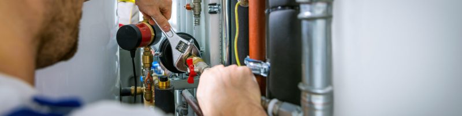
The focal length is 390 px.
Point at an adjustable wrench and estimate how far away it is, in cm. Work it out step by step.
Pixel: (179, 49)
Edge pixels: (151, 17), (187, 70)
Span in the image = √((187 - 151)² + (70 - 17)²) = 64 px
Real span ≈ 16.9 cm
Distance from the camera = focal length · real span / span in the image = 390 · 16.9 / 64 = 103.0 cm
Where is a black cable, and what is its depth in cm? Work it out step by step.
Pixel: (134, 73)
Edge pixels: (133, 50), (135, 102)
Span in the image = √((135 - 133)² + (102 - 50)²) = 52 px
Real span ≈ 15.3 cm
Distance from the camera = focal length · real span / span in the image = 390 · 15.3 / 52 = 114.8 cm
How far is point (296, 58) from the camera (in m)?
0.605
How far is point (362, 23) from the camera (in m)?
0.540
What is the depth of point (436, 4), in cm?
50.0
